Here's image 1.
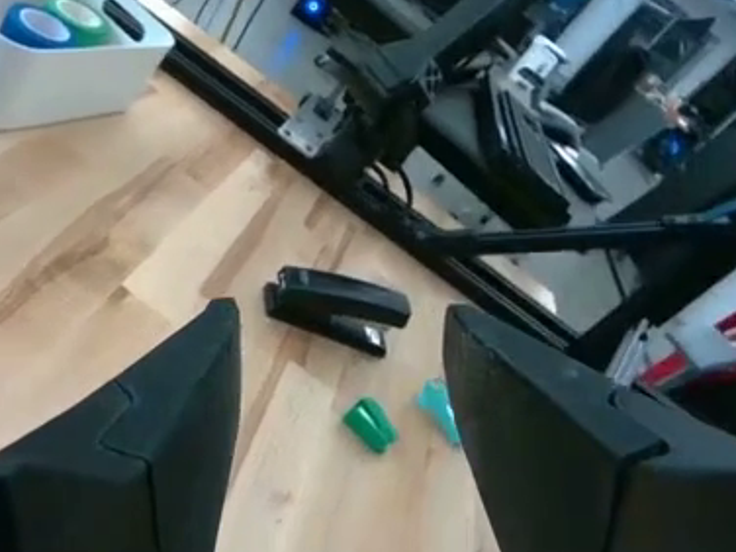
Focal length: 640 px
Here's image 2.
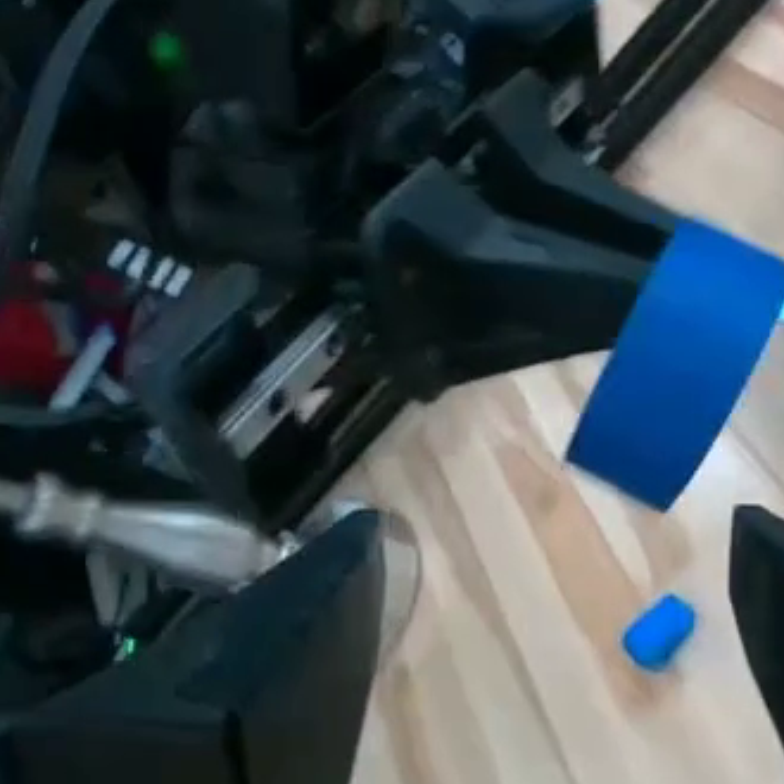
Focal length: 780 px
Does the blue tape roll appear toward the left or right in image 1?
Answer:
left
